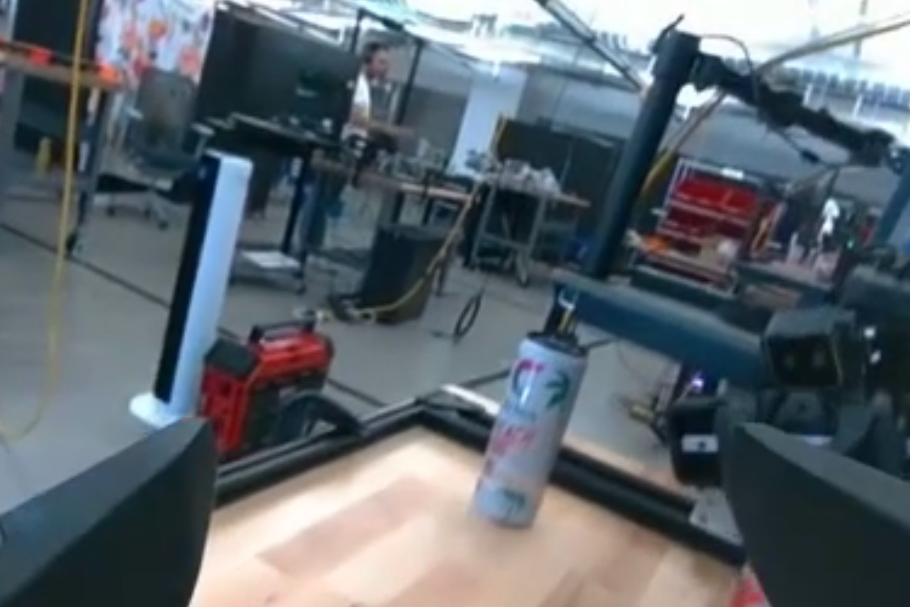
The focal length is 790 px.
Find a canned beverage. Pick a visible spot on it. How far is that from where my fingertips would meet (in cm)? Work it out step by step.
Where the fingertips would meet: at (475, 455), depth ~ 11.0 cm
Canned beverage: at (554, 360), depth ~ 63.4 cm
Forward = object depth - fingertip depth = 63.4 - 11.0 = 52.4 cm
Right of the fingertips ~ 11.2 cm
Down from the fingertips ~ 1.5 cm
Distance = sqrt(forward**2 + right**2 + down**2) = sqrt(52.4**2 + 11.2**2 + 1.5**2) = 53.6 cm
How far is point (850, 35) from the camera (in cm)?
446.5
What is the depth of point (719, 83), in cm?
116.7
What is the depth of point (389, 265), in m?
4.429
